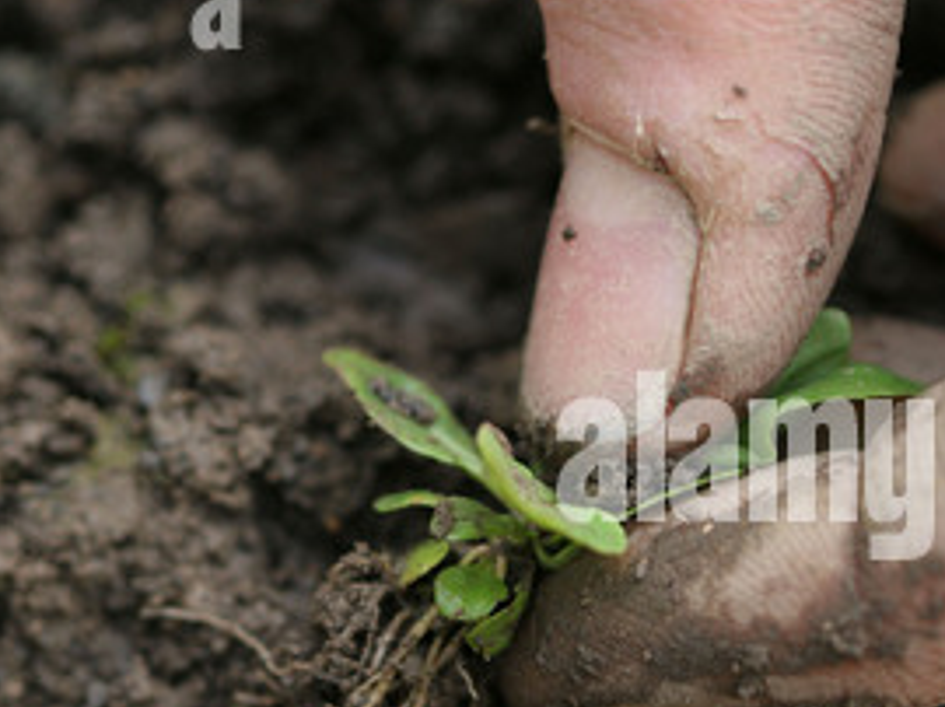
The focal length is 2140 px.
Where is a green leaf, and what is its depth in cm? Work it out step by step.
Location: (407, 411)
Opposite edges: (330, 351), (481, 470)
Apparent size = √((481 − 330)² + (470 − 351)²) = 192 px
Actual size ≈ 1.4 cm
Distance = focal length × actual size / apparent size = 2140 × 1.4 / 192 = 15.6 cm
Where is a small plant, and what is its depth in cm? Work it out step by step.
Location: (523, 505)
Opposite edges: (376, 505), (915, 386)
Apparent size = √((915 − 376)² + (505 − 386)²) = 552 px
Actual size ≈ 4.0 cm
Distance = focal length × actual size / apparent size = 2140 × 4.0 / 552 = 15.5 cm
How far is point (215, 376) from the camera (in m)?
0.170
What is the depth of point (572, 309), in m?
0.150
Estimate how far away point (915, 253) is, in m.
0.190
